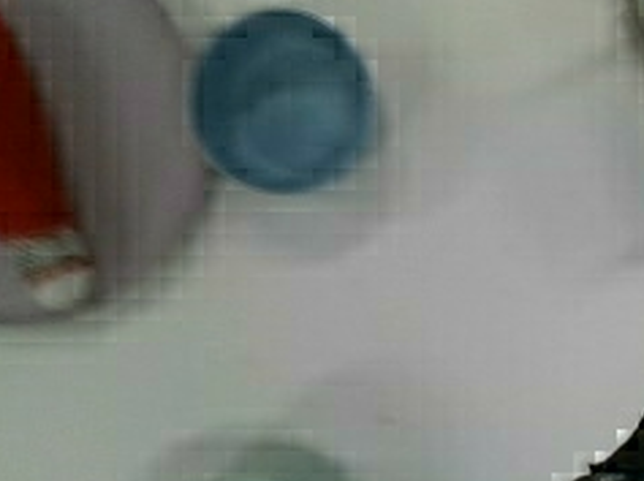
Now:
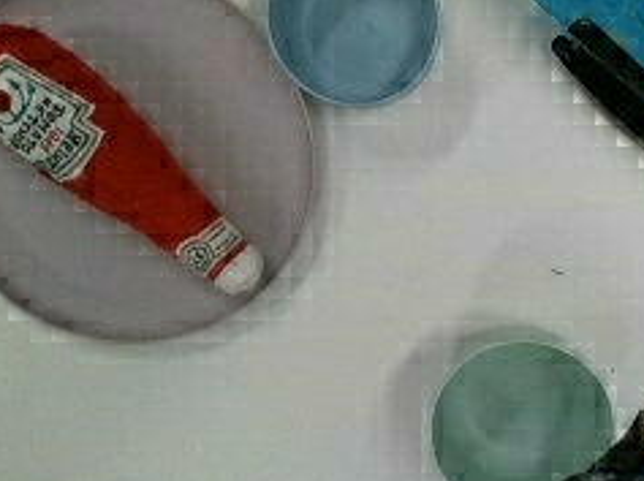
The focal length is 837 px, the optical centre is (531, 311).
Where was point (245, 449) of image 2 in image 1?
[414, 92]
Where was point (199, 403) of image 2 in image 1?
[388, 23]
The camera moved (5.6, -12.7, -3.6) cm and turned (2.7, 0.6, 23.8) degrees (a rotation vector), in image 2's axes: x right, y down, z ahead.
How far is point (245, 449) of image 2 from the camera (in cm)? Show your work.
In image 1: (414, 92)
Lens distortion: small
Without the rotation = (414, 92) rotated by (-2.7, -0.6, -23.8) degrees = (337, 199)
Parallax in y = 199 - 449 = -250 px
Pixels from centre = 199 - 311 = -112 px
Depth = (focal length * move down - pixels from centre * move ahead) / parallax = (837 * (-12.7) - (-112) * (-3.6)) / (-250) = (-10629.9 - 403.2) / (-250) = -11033.1 / (-250) = 44.1 cm
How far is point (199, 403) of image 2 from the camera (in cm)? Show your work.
In image 1: (388, 23)
Lens distortion: small
Without the rotation = (388, 23) rotated by (-2.7, -0.6, -23.8) degrees = (286, 147)
Parallax in y = 147 - 403 = -256 px
Pixels from centre = 147 - 311 = -164 px
Depth = (focal length * move down - pixels from centre * move ahead) / parallax = (837 * (-12.7) - (-164) * (-3.6)) / (-256) = (-10629.9 - 590.4) / (-256) = -11220.3 / (-256) = 43.8 cm
